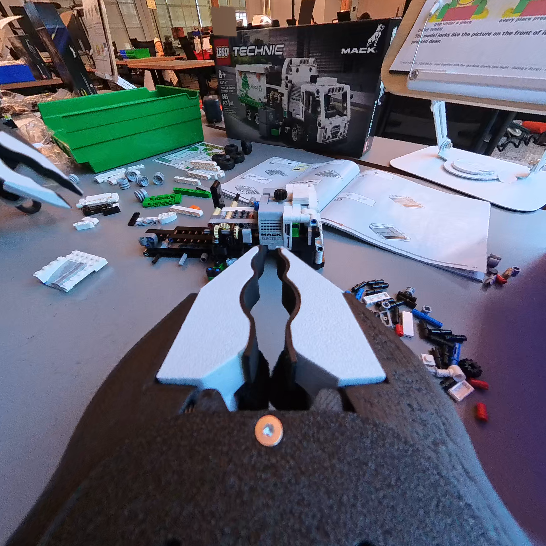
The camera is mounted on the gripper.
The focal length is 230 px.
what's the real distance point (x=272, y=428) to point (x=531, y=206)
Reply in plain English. Around 449 millimeters, point to point.
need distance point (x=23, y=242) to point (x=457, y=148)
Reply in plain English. They're about 1515 millimeters apart.
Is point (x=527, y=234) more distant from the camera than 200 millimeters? Yes.
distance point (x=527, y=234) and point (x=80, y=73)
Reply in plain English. ~1657 millimeters
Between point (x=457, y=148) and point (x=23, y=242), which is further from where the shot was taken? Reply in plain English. It's point (x=457, y=148).
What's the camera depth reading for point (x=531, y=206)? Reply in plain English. Estimated at 308 millimeters.
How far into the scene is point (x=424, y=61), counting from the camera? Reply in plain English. The depth is 315 millimeters.
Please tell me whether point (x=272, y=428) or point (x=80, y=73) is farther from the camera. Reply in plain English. My answer is point (x=80, y=73).
